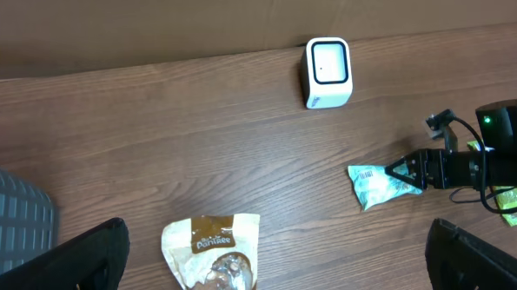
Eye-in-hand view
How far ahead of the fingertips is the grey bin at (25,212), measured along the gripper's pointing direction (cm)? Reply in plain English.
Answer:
The along-axis distance from the fingertips to the grey bin at (25,212) works out to 20.7 centimetres.
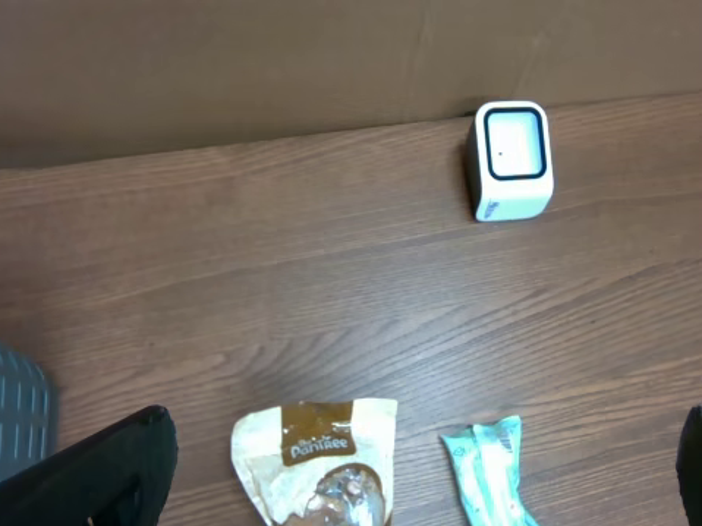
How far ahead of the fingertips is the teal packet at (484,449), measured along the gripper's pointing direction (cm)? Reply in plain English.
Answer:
The along-axis distance from the fingertips to the teal packet at (484,449) works out to 28.3 centimetres.
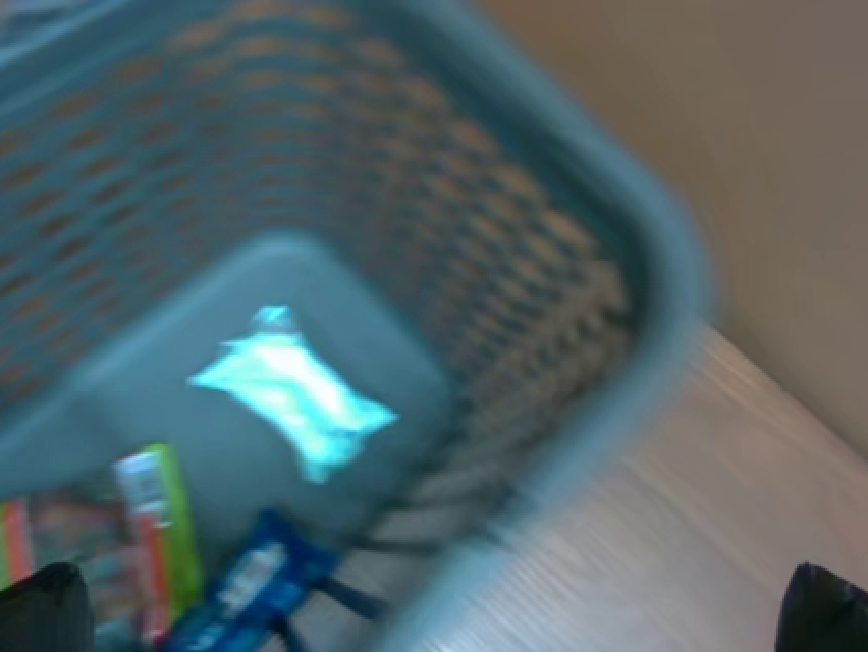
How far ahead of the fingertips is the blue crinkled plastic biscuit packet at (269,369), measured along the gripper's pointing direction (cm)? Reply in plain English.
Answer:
The along-axis distance from the fingertips to the blue crinkled plastic biscuit packet at (269,369) works out to 37.4 centimetres.
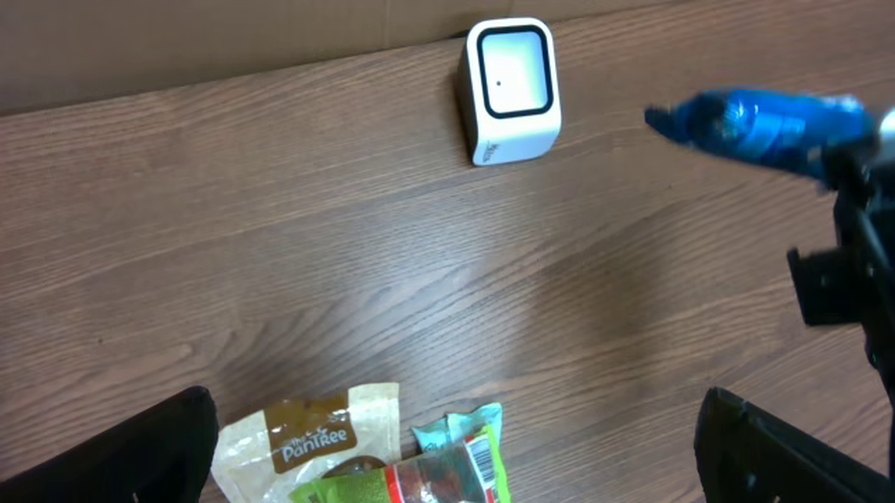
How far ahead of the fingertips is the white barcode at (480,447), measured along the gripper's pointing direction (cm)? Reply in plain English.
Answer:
The along-axis distance from the fingertips to the white barcode at (480,447) works out to 19.8 centimetres.
